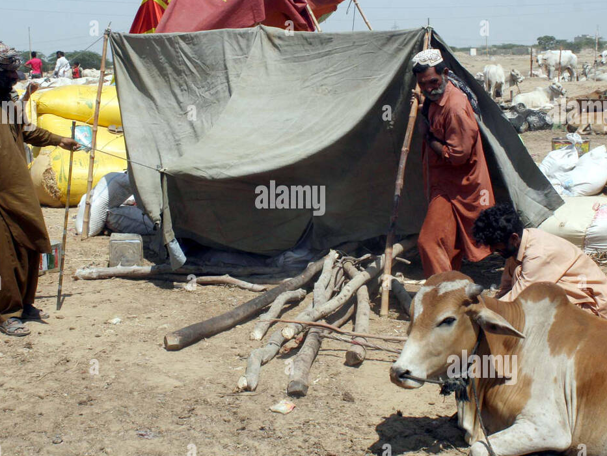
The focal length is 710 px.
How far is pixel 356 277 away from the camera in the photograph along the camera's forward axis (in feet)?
19.3

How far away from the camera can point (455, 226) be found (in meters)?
5.57

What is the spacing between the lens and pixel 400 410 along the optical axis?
13.5ft

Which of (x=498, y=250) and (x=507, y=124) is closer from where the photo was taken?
(x=498, y=250)

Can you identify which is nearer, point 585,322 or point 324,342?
point 585,322

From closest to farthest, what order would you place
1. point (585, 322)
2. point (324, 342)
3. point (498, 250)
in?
point (585, 322) → point (498, 250) → point (324, 342)

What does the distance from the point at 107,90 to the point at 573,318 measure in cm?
1041

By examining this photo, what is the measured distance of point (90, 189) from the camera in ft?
24.4

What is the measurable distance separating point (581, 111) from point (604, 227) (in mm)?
10519

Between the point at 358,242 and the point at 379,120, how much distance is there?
46.7 inches

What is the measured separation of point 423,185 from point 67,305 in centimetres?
333

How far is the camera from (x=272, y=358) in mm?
4902

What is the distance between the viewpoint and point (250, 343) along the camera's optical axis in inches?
206

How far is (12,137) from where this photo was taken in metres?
5.27

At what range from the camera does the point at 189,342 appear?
5.13m

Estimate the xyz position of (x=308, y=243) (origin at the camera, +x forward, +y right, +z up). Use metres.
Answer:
(6.91, 0.05, -0.15)

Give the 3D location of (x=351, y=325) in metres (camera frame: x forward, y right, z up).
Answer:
(5.62, 0.38, -0.77)

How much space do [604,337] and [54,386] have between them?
323cm

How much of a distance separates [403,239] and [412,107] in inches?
57.6

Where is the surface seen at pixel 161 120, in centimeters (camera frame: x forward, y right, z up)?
(711, -142, 107)

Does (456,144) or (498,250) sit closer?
(498,250)

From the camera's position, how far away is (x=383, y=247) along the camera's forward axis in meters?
6.82

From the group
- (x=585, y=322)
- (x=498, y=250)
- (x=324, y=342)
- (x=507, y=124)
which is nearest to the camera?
(x=585, y=322)
